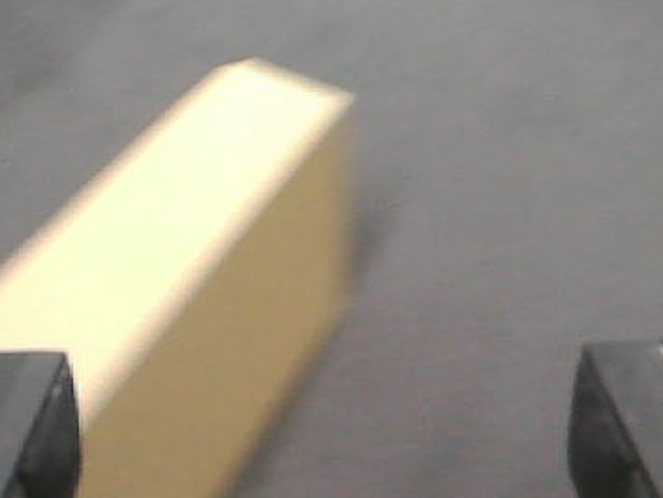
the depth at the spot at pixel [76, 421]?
Approximately 4.7 in
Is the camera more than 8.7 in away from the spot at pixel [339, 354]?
Yes
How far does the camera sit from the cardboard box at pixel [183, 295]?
Approximately 12.6 in
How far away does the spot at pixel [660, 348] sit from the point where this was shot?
Approximately 4.5 in
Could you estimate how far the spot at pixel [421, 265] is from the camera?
Approximately 22.8 in
